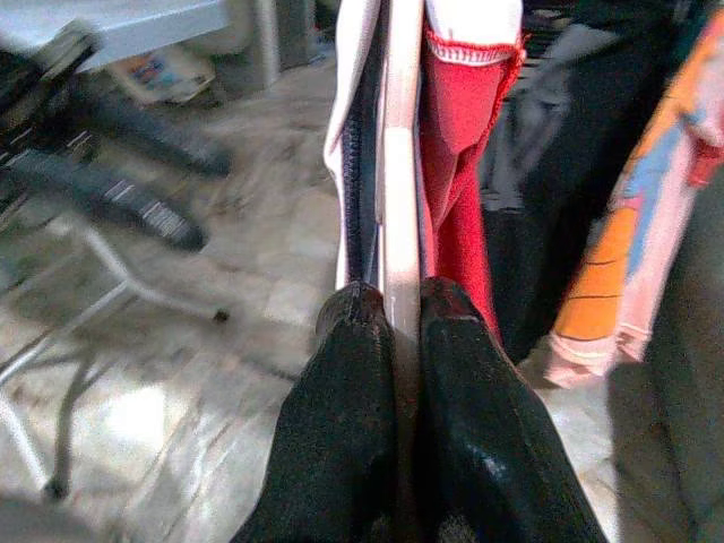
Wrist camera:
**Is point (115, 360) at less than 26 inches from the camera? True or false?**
False

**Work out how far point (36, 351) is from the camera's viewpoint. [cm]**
93.5 centimeters from the camera.

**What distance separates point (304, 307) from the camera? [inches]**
About 43.4 inches.

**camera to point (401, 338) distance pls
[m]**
It's roughly 0.079 meters from the lens.

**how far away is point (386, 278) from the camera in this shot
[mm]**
It's 89 millimeters away.

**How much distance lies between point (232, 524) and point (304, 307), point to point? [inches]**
The distance is about 19.0 inches.

